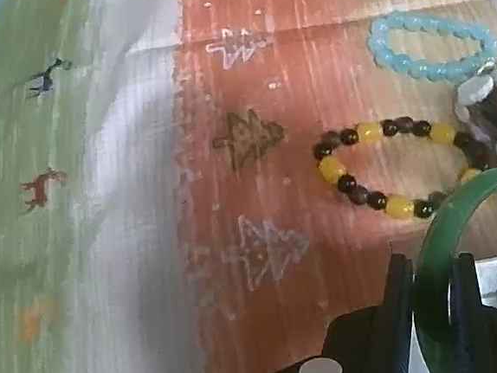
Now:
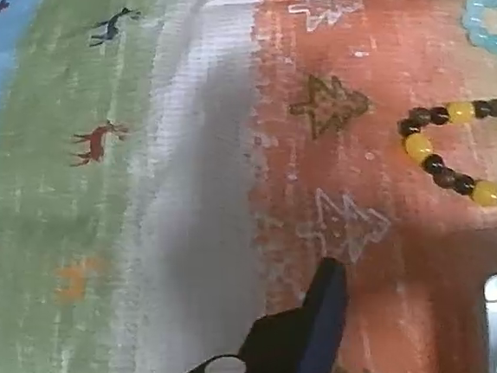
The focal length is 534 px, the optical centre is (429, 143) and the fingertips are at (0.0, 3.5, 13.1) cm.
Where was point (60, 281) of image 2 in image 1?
[16, 325]
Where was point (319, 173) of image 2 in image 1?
[241, 202]
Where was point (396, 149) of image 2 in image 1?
[311, 172]
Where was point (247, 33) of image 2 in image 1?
[169, 75]
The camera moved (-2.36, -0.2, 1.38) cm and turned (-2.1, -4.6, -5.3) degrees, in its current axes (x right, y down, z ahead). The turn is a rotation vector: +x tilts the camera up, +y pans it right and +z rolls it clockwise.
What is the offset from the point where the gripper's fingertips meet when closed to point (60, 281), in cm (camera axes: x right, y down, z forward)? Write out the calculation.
Same point in image 1: (16, 325)
Lens distortion: too large to triangulate
Depth by eye ≈ 21.7 cm
Right of the camera ≈ -18.8 cm
Down from the camera ≈ 7.0 cm
Offset = (right, down, depth) - fingertips = (-18.8, 7.0, 21.7) - (0.0, 3.5, 13.1) = (-18.8, 3.5, 8.6) cm
Would closing now pinch that exact spot? no
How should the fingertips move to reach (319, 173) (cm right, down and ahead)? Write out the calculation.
Same point in image 1: (241, 202)
Lens distortion: too large to triangulate
Depth by eye ≈ 25.1 cm
Right of the camera = (x - centre x) · depth / focal length = (319 - 429) · 25.1 / 534 = -5.2 cm
Down from the camera = (y - centre y) · depth / focal length = (173 - 143) · 25.1 / 534 = 1.4 cm
Offset = (right, down, depth) - fingertips = (-5.2, 1.4, 25.1) - (0.0, 3.5, 13.1) = (-5.2, -2.1, 12.0) cm
Would closing now pinch that exact spot? no
